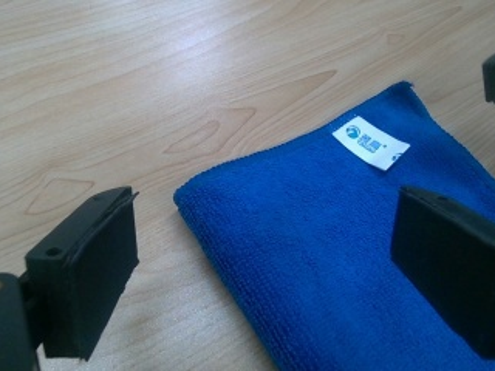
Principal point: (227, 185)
Give the 3D coordinates of the white tag relative to the camera origin, in centimeters, with the axis convention x right, y down, z forward.
Answer:
(7.8, -2.1, 17.9)
